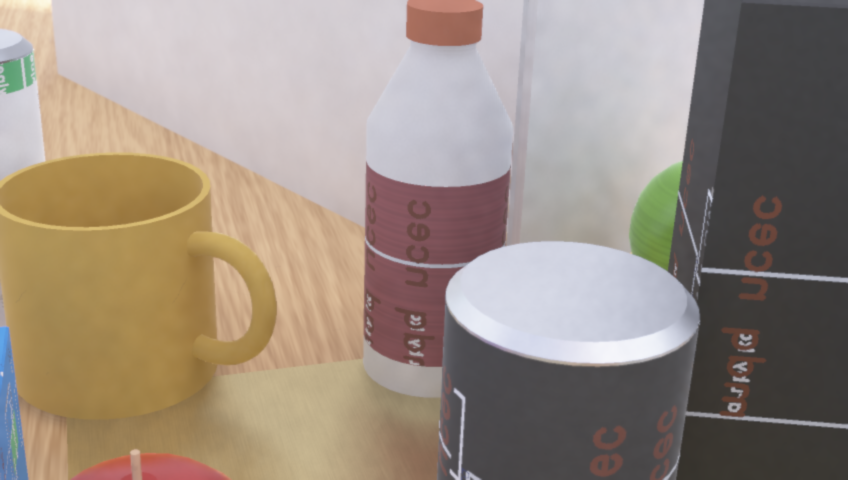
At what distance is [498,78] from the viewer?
0.54m

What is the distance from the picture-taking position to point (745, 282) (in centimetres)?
35.3

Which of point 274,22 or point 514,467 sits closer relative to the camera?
point 514,467

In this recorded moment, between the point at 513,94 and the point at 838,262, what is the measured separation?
0.22 m

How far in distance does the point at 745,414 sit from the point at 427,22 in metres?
0.18

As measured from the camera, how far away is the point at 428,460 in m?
0.44

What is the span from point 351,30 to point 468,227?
0.20m

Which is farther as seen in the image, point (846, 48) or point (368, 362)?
point (368, 362)

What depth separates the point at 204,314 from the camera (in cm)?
47.1

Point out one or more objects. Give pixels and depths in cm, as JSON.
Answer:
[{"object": "mug", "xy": [119, 284], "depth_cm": 43.4}]

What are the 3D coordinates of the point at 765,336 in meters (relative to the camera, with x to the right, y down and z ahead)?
(0.109, 0.031, 0.360)

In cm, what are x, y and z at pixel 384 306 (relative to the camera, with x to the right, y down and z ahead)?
(-1.6, 2.8, 47.1)

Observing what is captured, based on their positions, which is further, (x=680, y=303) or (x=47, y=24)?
(x=47, y=24)

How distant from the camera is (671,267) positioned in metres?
0.42

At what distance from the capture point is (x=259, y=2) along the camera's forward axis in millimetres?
673

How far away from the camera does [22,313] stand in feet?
1.46

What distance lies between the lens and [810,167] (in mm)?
336

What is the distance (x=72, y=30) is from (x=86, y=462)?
1.733 ft
